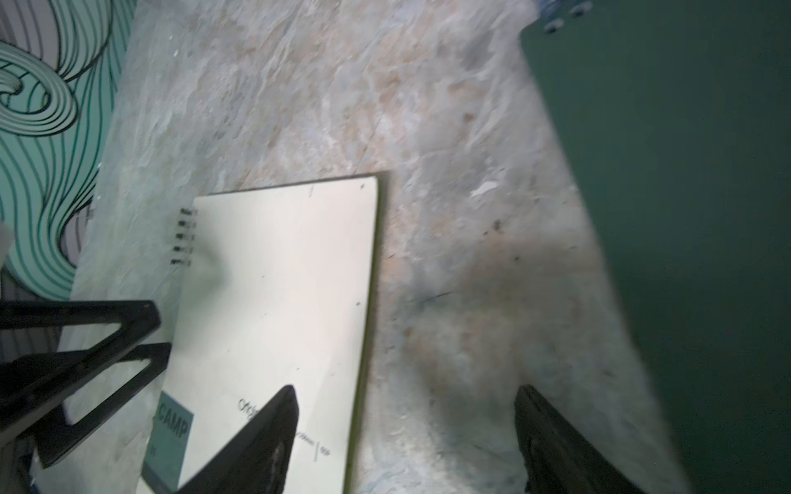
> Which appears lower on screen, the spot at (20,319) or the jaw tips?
The jaw tips
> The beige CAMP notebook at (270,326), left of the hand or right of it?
Left
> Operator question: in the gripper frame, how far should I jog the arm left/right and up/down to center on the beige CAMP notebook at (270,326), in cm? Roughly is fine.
8cm left, then 3cm down
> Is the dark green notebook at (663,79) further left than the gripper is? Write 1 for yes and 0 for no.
0
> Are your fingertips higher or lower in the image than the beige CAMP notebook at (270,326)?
Lower
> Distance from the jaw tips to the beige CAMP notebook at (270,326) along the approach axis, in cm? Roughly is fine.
7cm
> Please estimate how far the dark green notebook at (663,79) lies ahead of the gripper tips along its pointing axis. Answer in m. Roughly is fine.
0.04m
